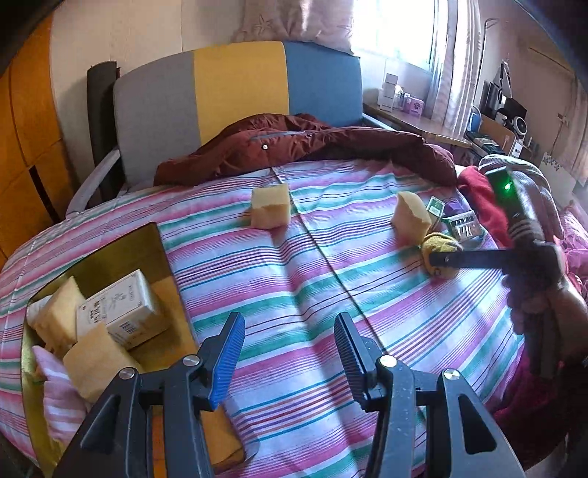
**Question:** Where along the depth axis is the spot at pixel (397,332), counting from the camera, in millimetres?
**Answer:** It's 210 millimetres away.

**Question:** For this image, is the camera closer to the spot at pixel (350,193) or not, when compared with the spot at pixel (304,305)?
**Answer:** nope

**Question:** Who's farther from the camera here, the spot at pixel (442,200) or the spot at pixel (387,156)?
**Answer:** The spot at pixel (387,156) is further.

**Question:** The spot at pixel (132,181) and the spot at pixel (199,170): which of them is farther from the lens?
**Answer:** Looks like the spot at pixel (132,181).

**Question:** How far is the spot at pixel (132,181) away from the spot at pixel (387,156), in millimetres?
**Answer:** The distance is about 994 millimetres.

